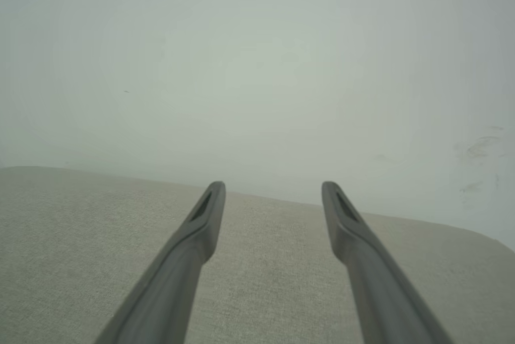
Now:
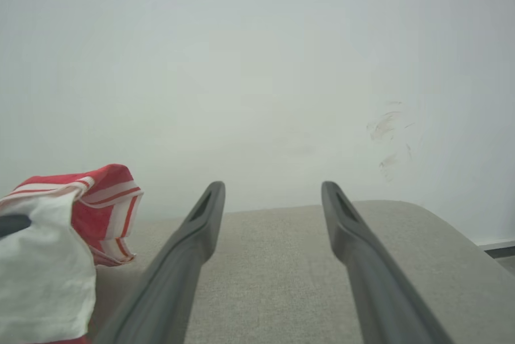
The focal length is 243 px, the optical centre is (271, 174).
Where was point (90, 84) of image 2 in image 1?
[192, 59]
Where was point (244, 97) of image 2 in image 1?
[334, 94]
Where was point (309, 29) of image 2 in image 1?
[420, 35]
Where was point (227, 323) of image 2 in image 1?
[312, 313]
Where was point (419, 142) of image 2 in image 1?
[512, 175]
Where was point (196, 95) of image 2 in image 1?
[287, 85]
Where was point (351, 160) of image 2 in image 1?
[430, 178]
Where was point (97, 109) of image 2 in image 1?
[194, 83]
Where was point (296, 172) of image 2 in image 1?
[368, 179]
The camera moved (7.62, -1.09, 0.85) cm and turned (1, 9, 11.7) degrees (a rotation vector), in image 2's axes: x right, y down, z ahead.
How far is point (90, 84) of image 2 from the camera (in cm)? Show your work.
Match in image 1: (192, 59)
Lens distortion: too large to triangulate
Estimated depth ≈ 51.4 cm
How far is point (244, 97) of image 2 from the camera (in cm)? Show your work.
Match in image 1: (334, 94)
Lens distortion: small
Without the rotation = (334, 94) rotated by (-1, -9, -11.7) degrees = (278, 93)
Parallax in x = 278 - 244 = 34 px
Pixels from centre = 278 - 271 = 7 px
Depth = (focal length * move right - pixels from centre * move ahead) / parallax = (243 * 7.62 - 7 * 0.85) / 34 = (1851.66 - 5.95) / 34 = 1845.71 / 34 = 54.3 cm
